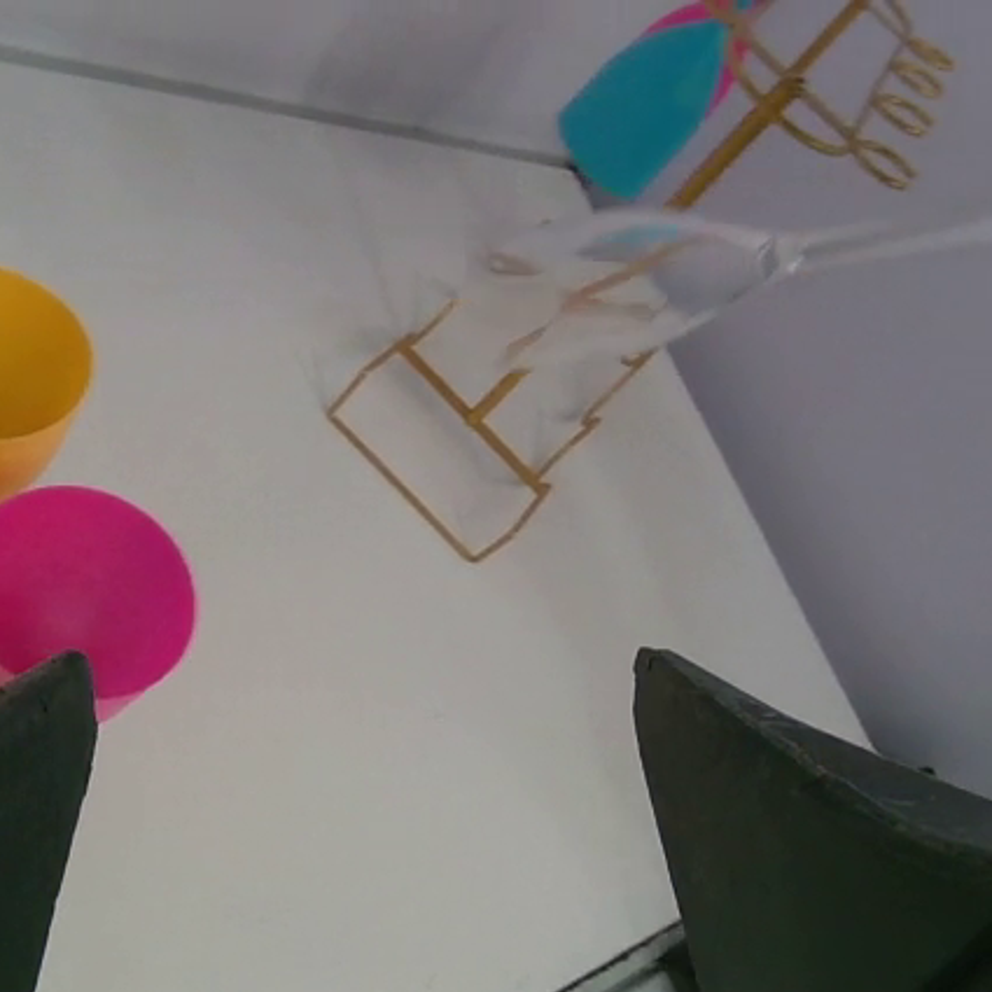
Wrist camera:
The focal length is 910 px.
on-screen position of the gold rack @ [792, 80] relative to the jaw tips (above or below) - above
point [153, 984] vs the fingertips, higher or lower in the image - lower
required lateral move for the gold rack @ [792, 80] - right
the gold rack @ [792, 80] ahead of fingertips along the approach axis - 370 millimetres
